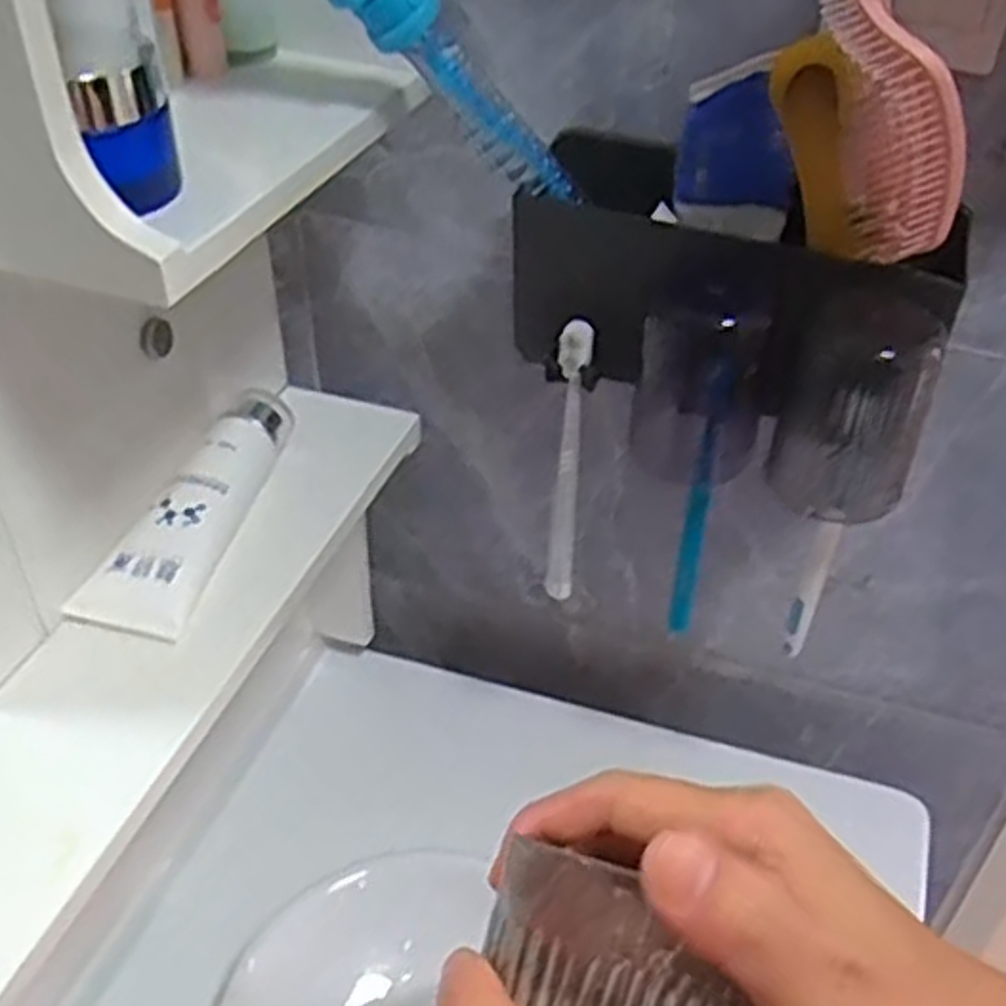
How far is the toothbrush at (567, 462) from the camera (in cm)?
61.7
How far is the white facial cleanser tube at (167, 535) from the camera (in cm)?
57.2
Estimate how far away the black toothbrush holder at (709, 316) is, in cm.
57.0
